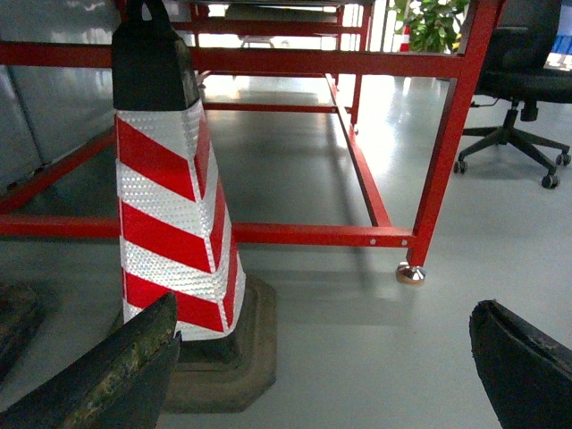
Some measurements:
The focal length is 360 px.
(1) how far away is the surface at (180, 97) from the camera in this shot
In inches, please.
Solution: 19.6 in.
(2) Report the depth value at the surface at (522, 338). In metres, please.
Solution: The depth is 0.084 m.
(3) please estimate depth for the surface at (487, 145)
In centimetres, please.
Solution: It's about 166.9 cm away.
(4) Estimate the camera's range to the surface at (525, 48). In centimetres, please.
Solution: Somewhere near 159.4 cm.
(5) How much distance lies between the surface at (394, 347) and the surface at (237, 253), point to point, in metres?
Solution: That's roughly 0.397 m.
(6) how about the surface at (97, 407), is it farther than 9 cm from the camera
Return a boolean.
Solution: false
